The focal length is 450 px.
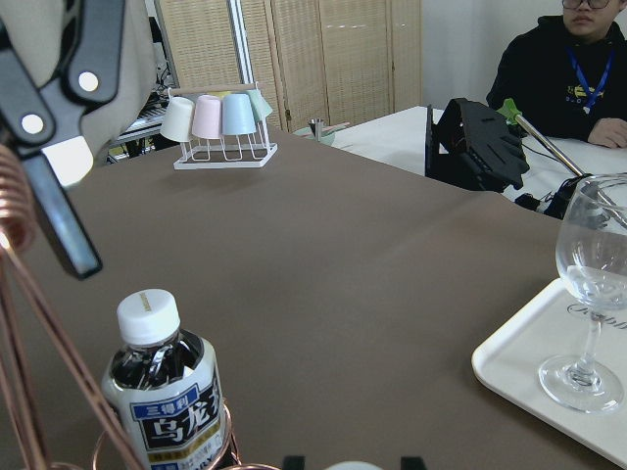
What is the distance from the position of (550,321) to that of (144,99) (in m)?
1.697

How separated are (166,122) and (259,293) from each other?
1.959 feet

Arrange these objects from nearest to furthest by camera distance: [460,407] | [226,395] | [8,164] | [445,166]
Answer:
[8,164] → [460,407] → [226,395] → [445,166]

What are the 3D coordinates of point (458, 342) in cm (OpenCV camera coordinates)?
(15.5, 11.7, 48.7)

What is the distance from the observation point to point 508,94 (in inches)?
59.05

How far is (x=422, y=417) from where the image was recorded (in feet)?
1.347

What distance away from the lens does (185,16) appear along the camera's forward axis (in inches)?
64.94

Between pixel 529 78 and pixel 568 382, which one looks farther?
pixel 529 78

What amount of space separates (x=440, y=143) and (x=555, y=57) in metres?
0.752

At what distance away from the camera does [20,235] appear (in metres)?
0.112

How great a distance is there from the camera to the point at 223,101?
3.273 feet

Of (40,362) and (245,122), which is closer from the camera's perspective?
(40,362)

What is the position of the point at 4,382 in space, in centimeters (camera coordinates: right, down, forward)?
(-14.0, 6.7, 20.4)

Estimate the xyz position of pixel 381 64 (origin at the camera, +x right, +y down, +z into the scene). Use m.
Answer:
(0.344, -0.873, 2.330)

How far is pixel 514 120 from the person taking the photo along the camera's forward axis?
4.028ft

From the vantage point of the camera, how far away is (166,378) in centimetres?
24.2

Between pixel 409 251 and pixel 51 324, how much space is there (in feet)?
1.897

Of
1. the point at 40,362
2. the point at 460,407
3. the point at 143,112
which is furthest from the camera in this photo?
the point at 143,112

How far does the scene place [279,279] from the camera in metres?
0.633

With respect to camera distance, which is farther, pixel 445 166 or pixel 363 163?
pixel 363 163

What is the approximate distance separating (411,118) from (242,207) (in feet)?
3.080

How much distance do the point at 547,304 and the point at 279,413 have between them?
12.83 inches

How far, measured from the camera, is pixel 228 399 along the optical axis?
455mm
